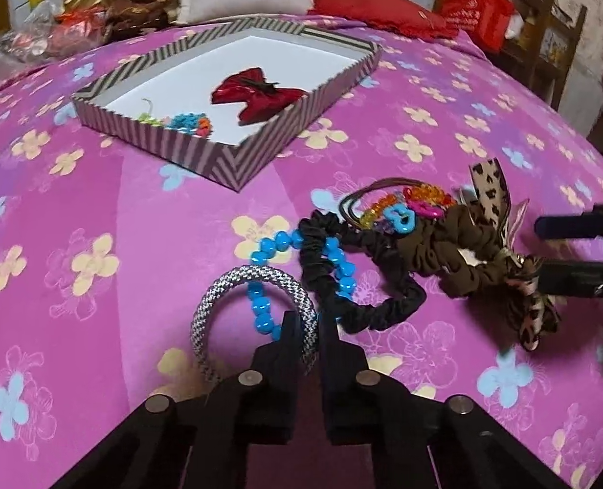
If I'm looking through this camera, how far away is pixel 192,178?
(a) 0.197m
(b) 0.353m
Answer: (a)
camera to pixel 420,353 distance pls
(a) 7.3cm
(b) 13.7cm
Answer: (b)
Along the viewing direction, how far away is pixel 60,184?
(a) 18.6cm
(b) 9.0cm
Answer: (a)
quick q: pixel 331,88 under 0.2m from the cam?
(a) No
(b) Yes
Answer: (a)
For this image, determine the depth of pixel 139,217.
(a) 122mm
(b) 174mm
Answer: (b)
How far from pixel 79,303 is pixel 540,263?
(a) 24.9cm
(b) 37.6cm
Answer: (a)
